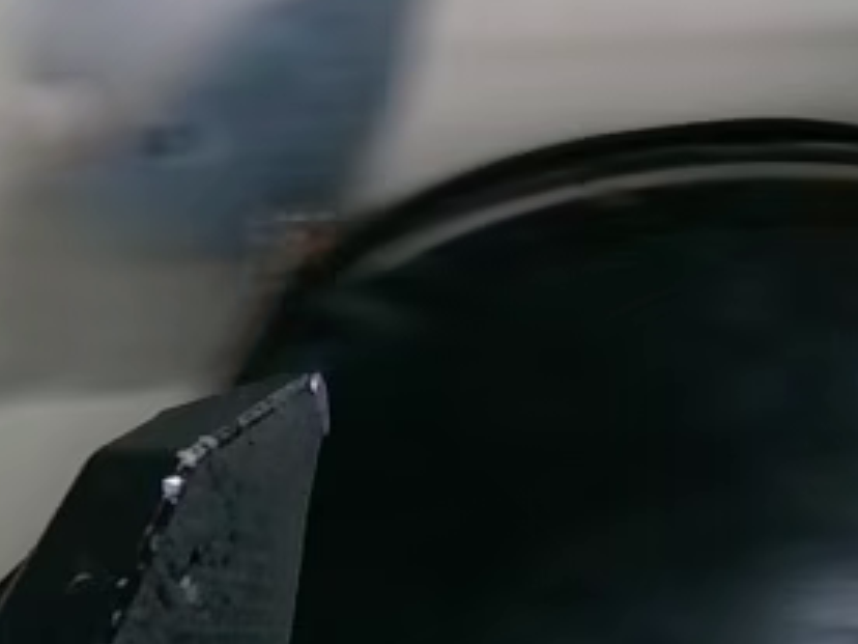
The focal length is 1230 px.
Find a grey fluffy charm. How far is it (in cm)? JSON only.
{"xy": [228, 38], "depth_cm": 19.4}
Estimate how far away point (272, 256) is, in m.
0.21
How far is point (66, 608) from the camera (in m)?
0.07
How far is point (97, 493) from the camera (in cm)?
7.2
